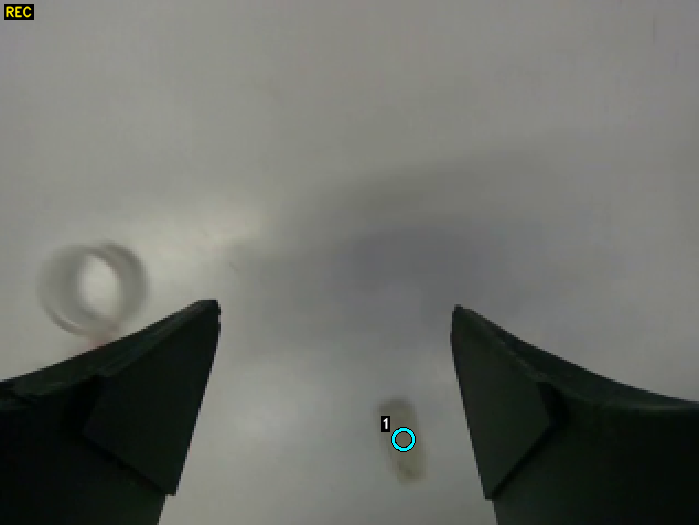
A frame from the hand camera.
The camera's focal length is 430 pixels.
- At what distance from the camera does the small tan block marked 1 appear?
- 30.1 centimetres
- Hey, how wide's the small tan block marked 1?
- 2.6 centimetres
